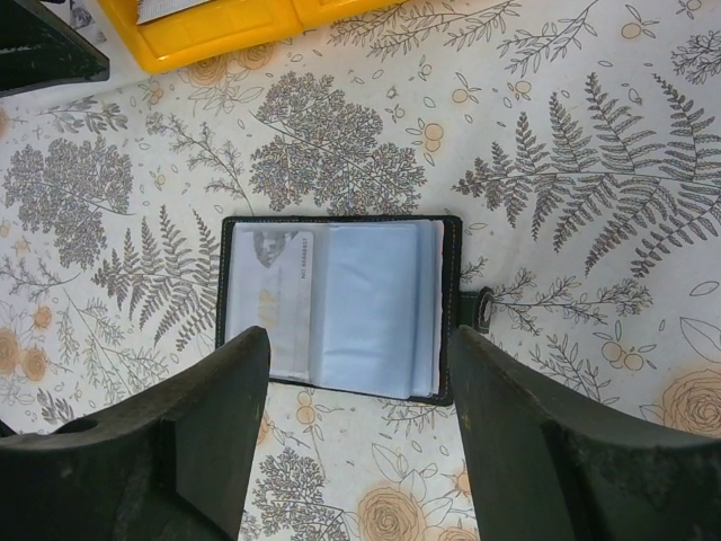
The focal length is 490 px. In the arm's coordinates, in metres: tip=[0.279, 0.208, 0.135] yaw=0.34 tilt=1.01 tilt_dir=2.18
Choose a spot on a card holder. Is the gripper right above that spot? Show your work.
Card holder: at (446, 282)
Spot straight below the gripper: (453, 326)
Error right in the picture ≈ -0.001 m
Error up in the picture ≈ 0.024 m
Picture right, in the arm's axes = (cos(yaw), sin(yaw)) = (cos(0.34), sin(0.34)) = (0.943, 0.333)
Picture up, in the arm's axes = (-sin(yaw), cos(yaw)) = (-0.333, 0.943)
Move = error right × picture right + error up × picture up = -0.001 × (0.943, 0.333) + 0.024 × (-0.333, 0.943) = (-0.009, 0.022) m
Target = tip + move = (0.279, 0.208) + (-0.009, 0.022) = (0.270, 0.230) m
Length of the move = √((-0.009)² + 0.022²) = 0.024 m
Lined up (within 0.02 m)? 0.024 ≥ 0.02, so no
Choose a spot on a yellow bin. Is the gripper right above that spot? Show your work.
Yellow bin: at (217, 27)
Spot straight below the gripper: (453, 326)
Error right in the picture ≈ -0.126 m
Error up in the picture ≈ 0.177 m
Picture right, in the arm's axes = (cos(yaw), sin(yaw)) = (cos(0.34), sin(0.34)) = (0.943, 0.333)
Picture up, in the arm's axes = (-sin(yaw), cos(yaw)) = (-0.333, 0.943)
Move = error right × picture right + error up × picture up = -0.126 × (0.943, 0.333) + 0.177 × (-0.333, 0.943) = (-0.178, 0.125) m
Target = tip + move = (0.279, 0.208) + (-0.178, 0.125) = (0.101, 0.333) m
Length of the move = √((-0.178)² + 0.125²) = 0.218 m
Lined up (within 0.02 m)? 0.218 ≥ 0.02, so no
